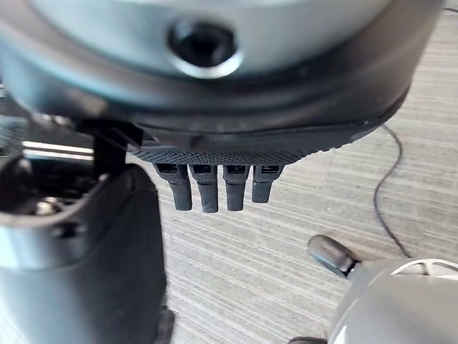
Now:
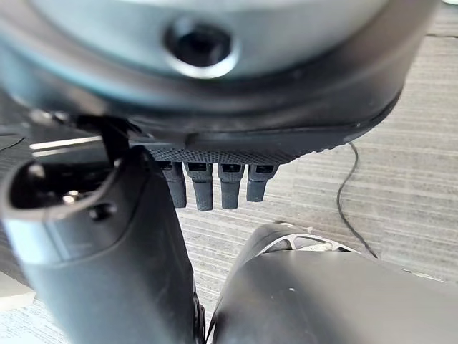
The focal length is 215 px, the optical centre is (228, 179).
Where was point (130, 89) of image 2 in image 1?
moved
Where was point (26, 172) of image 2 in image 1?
on the gripper
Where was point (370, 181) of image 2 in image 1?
[412, 179]
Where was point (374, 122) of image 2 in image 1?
on the gripper
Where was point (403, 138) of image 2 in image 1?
[456, 134]
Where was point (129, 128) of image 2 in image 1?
on the gripper
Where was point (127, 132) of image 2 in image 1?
on the gripper
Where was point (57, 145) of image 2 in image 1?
moved
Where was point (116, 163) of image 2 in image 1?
on the gripper
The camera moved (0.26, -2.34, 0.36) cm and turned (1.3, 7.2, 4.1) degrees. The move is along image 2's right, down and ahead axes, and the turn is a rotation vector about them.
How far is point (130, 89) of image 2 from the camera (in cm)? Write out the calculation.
In image 1: it moved, so can't triangulate
Depth ≈ 4.8 cm
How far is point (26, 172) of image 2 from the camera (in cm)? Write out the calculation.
In image 1: it moves with the camera, so can't triangulate
Depth ≈ 4.6 cm
